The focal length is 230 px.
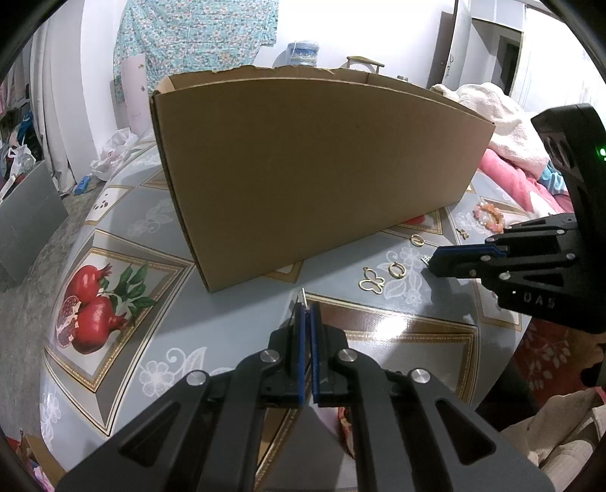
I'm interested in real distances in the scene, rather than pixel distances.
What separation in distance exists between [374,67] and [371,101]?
2320 mm

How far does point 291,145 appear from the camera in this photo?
8.3 centimetres

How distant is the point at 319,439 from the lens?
8.2cm

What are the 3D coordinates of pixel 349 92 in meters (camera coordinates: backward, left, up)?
(-0.073, -0.018, 0.063)

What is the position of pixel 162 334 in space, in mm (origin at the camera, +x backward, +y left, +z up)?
(-106, 78, -44)

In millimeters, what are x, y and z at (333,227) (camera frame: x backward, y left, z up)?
(-137, -18, 16)

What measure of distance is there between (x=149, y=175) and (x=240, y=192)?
0.205 metres

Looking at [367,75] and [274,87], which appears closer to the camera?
[274,87]

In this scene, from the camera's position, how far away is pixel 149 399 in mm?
81

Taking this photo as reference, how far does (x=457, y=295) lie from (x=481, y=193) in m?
0.209

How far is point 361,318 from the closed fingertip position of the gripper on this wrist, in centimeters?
3.4

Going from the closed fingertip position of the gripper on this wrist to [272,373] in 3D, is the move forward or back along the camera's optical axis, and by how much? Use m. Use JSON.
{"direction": "back", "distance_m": 0.057}

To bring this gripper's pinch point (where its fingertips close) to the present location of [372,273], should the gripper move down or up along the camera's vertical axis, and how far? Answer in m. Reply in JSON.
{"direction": "up", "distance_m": 0.023}

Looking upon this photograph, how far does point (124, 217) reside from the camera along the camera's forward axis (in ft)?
0.540

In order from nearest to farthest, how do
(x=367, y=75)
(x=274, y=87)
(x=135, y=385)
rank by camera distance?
(x=274, y=87) → (x=135, y=385) → (x=367, y=75)

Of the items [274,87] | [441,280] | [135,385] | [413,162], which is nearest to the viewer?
[274,87]

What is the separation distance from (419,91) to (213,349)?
33.5 cm

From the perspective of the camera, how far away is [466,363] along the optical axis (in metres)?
0.107

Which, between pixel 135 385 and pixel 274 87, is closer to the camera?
pixel 274 87

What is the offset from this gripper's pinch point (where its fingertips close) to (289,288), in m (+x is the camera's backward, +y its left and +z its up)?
(-0.005, 0.008, 0.015)

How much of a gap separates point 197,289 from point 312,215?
0.080 m

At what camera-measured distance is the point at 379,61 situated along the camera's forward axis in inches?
60.11

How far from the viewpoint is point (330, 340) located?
0.087 metres

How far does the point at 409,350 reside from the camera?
11.4 centimetres

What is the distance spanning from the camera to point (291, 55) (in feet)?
4.151

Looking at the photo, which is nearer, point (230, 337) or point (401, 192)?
point (230, 337)

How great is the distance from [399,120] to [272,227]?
8.4 centimetres
